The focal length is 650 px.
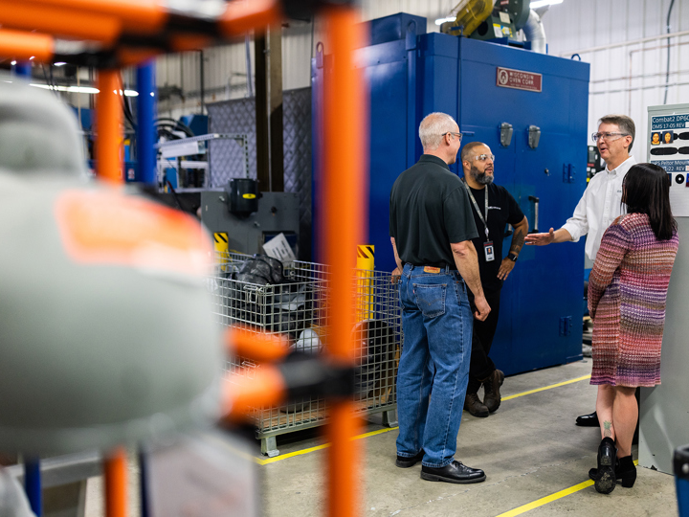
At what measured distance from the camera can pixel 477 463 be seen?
13.6 ft

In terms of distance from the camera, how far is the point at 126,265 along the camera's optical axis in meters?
0.72

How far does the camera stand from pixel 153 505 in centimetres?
118

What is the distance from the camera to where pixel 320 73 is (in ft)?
21.7

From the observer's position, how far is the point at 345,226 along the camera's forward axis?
1044 millimetres

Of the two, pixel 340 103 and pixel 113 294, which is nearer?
pixel 113 294

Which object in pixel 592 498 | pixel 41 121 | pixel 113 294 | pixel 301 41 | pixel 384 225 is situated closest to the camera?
pixel 113 294

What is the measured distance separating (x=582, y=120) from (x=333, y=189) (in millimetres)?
6269

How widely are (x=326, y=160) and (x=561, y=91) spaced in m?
5.99

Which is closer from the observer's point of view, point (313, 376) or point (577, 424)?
point (313, 376)

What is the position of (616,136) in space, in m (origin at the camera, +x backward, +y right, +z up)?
(-4.37, 1.83, 0.82)

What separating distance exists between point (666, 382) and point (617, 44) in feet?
37.7

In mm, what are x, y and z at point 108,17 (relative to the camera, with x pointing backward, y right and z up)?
(-924, -331, 338)

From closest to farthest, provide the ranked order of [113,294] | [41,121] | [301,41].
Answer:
[113,294], [41,121], [301,41]

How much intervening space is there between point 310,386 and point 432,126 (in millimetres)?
3123

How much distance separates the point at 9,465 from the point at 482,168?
12.3ft

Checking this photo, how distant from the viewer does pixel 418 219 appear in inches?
150

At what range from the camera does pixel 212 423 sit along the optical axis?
89 cm

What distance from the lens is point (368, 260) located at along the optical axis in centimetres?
565

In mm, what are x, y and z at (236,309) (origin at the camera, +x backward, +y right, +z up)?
(-4254, -697, -332)

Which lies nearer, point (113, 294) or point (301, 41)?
point (113, 294)

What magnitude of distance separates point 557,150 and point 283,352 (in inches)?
229

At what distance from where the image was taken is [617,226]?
11.8 feet
